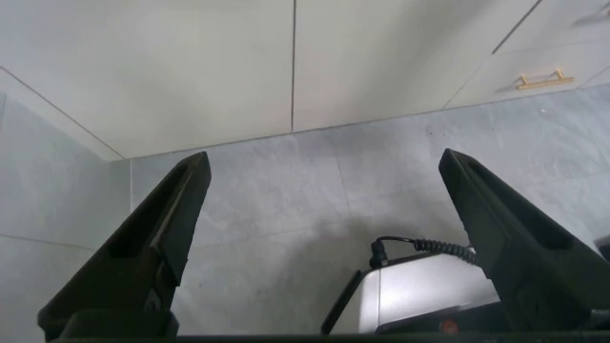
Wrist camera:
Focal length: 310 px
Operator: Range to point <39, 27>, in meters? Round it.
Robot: Point <39, 27> has a depth from the camera of 0.37 meters.
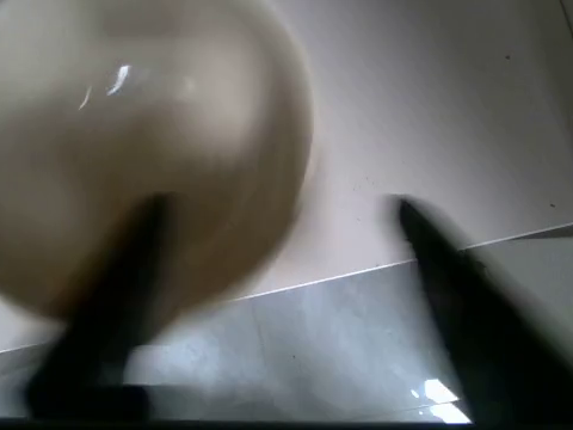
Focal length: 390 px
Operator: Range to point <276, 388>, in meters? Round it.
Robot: Point <276, 388> has a depth from the camera of 0.60 meters.
